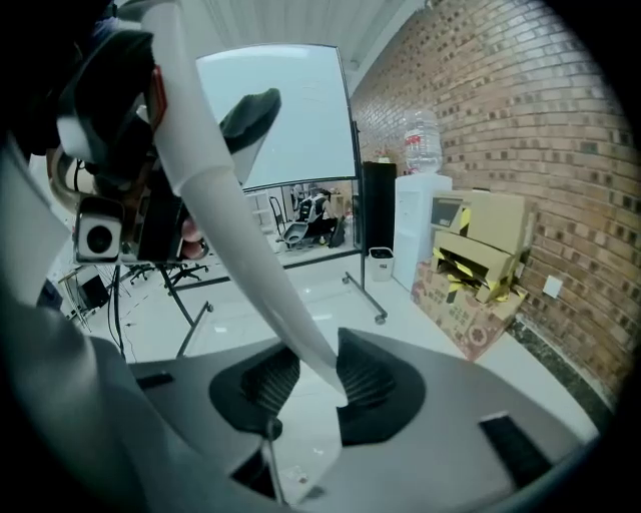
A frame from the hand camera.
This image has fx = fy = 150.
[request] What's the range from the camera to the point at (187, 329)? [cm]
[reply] Approximately 90.2cm.
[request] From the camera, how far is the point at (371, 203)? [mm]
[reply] Approximately 1519mm.
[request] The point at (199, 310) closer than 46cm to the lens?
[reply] Nope.
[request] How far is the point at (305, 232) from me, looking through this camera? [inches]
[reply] Approximately 88.3in.
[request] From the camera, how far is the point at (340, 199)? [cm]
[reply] Approximately 289.8cm.
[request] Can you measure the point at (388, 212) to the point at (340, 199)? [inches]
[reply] Approximately 60.4in.
